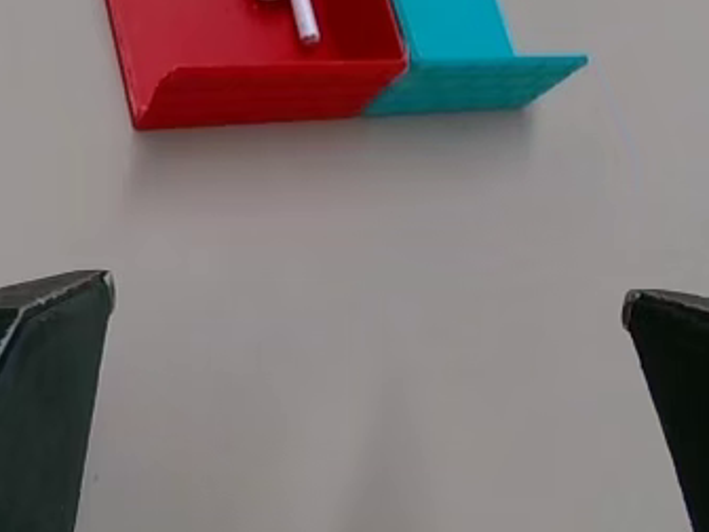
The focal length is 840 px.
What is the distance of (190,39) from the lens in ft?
0.786

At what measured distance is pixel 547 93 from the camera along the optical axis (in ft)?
0.998

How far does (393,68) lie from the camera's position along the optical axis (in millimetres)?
235

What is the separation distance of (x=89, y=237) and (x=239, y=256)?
0.132 feet

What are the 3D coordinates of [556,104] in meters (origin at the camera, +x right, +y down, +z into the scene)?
(0.073, -0.059, 0.306)

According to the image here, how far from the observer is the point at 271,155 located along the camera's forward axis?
24.2 centimetres

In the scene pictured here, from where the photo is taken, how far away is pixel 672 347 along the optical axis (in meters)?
0.095

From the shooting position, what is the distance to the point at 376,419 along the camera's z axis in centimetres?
22.8

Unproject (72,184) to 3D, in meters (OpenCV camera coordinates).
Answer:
(-0.072, -0.021, 0.211)

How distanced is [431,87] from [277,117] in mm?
50

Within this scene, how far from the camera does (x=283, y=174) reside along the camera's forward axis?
0.794 feet

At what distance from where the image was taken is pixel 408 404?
23.4cm

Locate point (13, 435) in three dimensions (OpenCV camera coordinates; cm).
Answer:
(-2.9, 1.4, 6.9)

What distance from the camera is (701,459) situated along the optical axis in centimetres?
9.0

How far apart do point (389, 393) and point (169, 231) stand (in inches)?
2.94

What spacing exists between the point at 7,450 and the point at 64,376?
18 millimetres
